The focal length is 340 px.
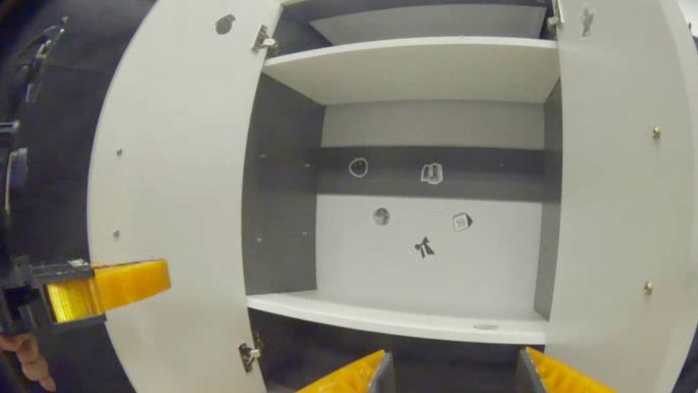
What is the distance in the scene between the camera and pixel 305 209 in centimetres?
74.3

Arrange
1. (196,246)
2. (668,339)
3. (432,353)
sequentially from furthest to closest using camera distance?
(432,353) > (196,246) > (668,339)

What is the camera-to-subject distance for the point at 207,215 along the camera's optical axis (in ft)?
1.49

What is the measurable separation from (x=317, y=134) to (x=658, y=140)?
71.7cm

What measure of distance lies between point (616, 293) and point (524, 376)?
10.8 cm

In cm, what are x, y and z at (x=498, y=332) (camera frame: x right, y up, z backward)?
(19.1, -20.8, -36.8)

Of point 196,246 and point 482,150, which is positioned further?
point 482,150

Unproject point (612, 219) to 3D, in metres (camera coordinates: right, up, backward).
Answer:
(0.182, -0.015, -0.174)

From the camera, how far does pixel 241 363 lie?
0.47 m

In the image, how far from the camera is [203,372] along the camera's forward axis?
385 mm

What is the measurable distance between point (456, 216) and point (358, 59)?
41.0cm

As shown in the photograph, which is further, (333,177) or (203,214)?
(333,177)

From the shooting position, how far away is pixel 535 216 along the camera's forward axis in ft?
1.93

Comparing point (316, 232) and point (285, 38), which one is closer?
point (285, 38)

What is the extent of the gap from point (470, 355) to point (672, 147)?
641mm

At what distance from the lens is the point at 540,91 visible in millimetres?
519

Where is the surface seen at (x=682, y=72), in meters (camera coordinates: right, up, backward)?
(0.146, 0.077, -0.083)

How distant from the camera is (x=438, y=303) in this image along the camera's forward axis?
26.15 inches

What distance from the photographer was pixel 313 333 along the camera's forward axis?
0.70m

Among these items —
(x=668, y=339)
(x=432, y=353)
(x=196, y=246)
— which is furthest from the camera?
(x=432, y=353)

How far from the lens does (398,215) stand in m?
0.71

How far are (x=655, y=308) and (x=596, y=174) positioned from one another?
15.4 cm

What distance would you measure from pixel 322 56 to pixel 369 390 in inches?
20.29
